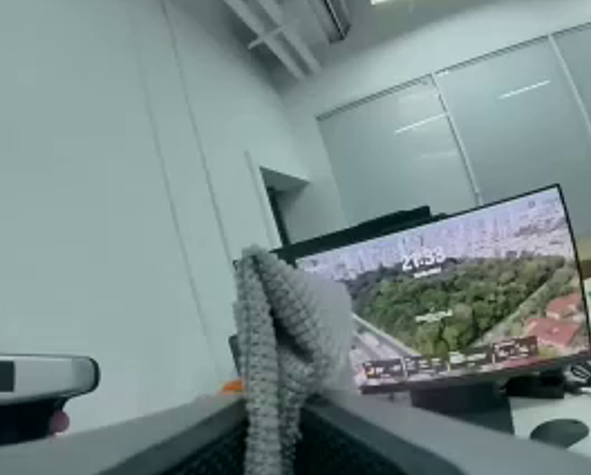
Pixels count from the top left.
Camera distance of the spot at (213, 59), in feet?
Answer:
6.7 feet.
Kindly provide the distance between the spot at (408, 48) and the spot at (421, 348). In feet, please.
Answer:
10.2 feet.
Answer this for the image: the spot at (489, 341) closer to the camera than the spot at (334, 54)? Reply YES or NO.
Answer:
YES.
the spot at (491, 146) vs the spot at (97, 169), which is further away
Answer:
The spot at (491, 146).
